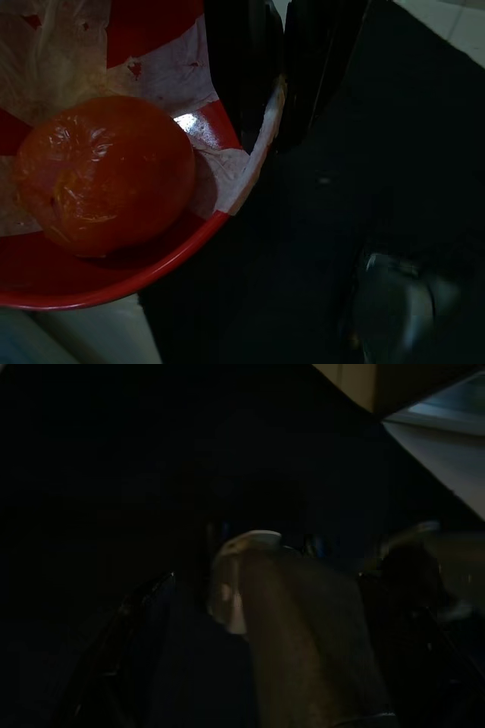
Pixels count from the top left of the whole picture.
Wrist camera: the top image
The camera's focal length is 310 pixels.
The point at (23, 90) and the orange-red round fruit near (102, 174) differ in depth, and the closer of them is the orange-red round fruit near (102, 174).
Subtracting the depth of the point at (116, 191) from that of the point at (204, 192) gives 2.5 centimeters.
The orange-red round fruit near (102, 174) lies at a distance from the point at (16, 216) of about 5.5 centimeters.
When the point at (16, 216) and the point at (82, 231) are compared by distance to the camera, the closer is the point at (82, 231).
The range from the camera to the point at (49, 248) is 11.8 centimeters.
The point at (82, 231) lies at a distance from the point at (67, 208) of about 0.9 centimeters.
From the viewpoint of this photo, the point at (67, 208) is 9.9 centimeters away.
